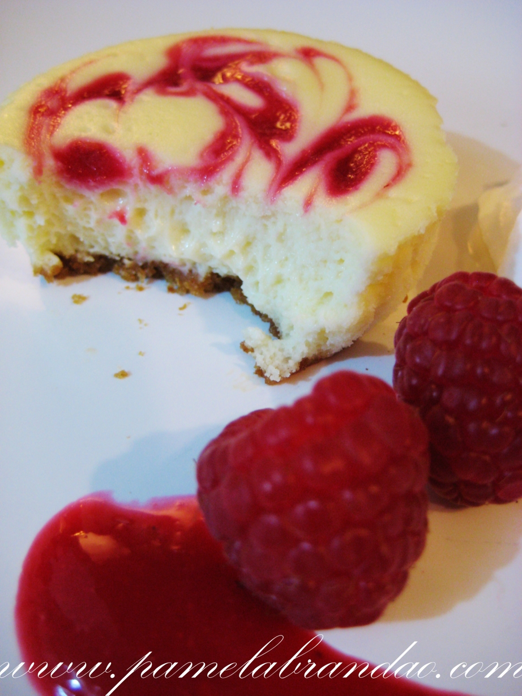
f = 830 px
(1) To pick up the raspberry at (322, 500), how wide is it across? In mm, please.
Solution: 19 mm
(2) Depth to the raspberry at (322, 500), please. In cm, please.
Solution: 6.7 cm
